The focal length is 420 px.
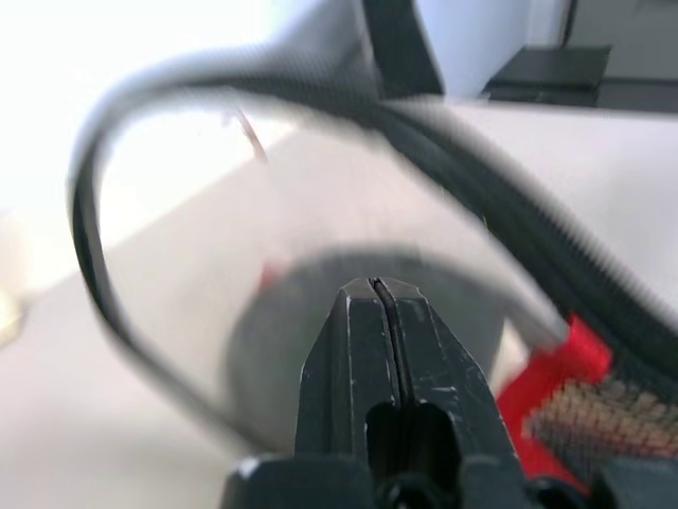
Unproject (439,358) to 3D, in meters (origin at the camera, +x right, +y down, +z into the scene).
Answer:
(0.017, 0.016, 0.067)

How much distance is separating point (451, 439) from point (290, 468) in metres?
0.023

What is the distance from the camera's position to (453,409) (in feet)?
0.197

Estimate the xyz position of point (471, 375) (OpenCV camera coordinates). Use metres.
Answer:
(0.022, 0.019, 0.068)

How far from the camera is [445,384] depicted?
0.063 meters

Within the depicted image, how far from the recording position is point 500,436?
2.37 inches

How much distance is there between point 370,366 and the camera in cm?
6.4

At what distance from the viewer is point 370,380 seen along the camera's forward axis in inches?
2.45

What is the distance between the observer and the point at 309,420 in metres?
0.063

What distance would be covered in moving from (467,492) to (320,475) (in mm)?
19

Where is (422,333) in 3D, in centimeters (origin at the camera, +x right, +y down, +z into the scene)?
(1.5, 1.3, 7.2)

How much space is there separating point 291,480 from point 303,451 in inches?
0.44

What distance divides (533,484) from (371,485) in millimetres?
24

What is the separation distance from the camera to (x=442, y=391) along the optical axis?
6.2cm

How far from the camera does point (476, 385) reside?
0.216 feet

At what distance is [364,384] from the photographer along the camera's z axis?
6.2 centimetres
